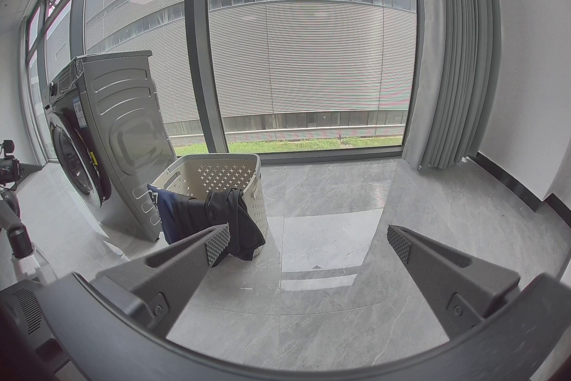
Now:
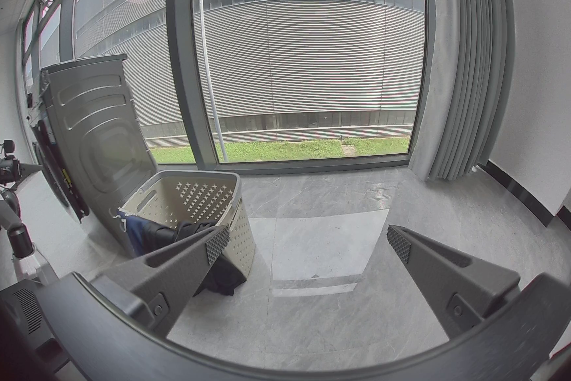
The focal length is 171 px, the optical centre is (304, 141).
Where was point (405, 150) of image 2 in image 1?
[399, 143]
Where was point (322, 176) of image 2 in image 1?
[325, 165]
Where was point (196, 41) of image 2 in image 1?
[210, 42]
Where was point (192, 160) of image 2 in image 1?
[203, 152]
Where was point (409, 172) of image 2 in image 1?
[403, 162]
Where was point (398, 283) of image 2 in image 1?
[394, 252]
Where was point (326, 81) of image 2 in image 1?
[328, 80]
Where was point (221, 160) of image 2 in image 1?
[230, 152]
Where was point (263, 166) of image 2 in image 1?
[271, 156]
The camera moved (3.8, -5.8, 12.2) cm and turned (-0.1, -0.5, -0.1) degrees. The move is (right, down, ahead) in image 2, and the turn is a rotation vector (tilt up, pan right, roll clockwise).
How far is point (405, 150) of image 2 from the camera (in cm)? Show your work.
In image 1: (399, 143)
Lens distortion: too large to triangulate
Depth ≈ 122.1 cm
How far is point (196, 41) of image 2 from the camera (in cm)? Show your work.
In image 1: (210, 42)
Lens distortion: too large to triangulate
Depth ≈ 82.1 cm
